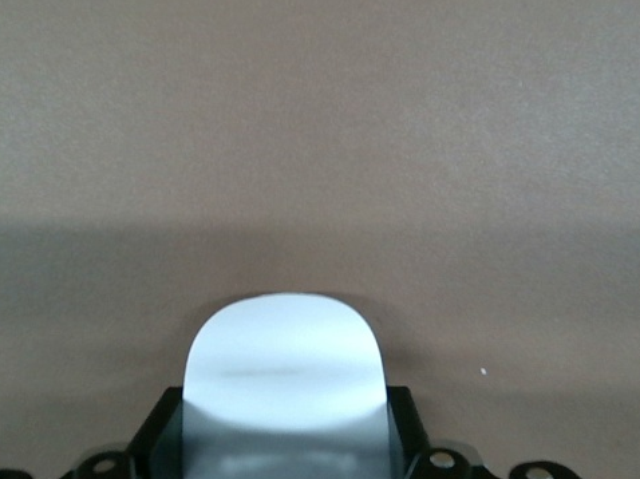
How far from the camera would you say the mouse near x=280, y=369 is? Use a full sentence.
In camera coordinates, the mouse near x=280, y=369 has a depth of 14.9 centimeters.
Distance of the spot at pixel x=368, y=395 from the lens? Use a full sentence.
The spot at pixel x=368, y=395 is at a depth of 14.8 centimeters.
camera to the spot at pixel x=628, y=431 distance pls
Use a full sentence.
The spot at pixel x=628, y=431 appears at a camera distance of 16.9 centimeters.
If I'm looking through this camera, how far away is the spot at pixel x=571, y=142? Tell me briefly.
The depth of the spot at pixel x=571, y=142 is 16.1 centimeters.
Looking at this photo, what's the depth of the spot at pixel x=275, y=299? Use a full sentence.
In this image, the depth of the spot at pixel x=275, y=299 is roughly 15.6 centimeters.
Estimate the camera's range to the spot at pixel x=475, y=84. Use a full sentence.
The z-distance from the camera to the spot at pixel x=475, y=84 is 16.0 centimeters.
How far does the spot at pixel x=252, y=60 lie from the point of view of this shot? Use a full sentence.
The camera sees the spot at pixel x=252, y=60 at a depth of 15.9 centimeters.
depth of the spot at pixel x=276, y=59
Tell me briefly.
The depth at the spot at pixel x=276, y=59 is 15.9 centimeters.
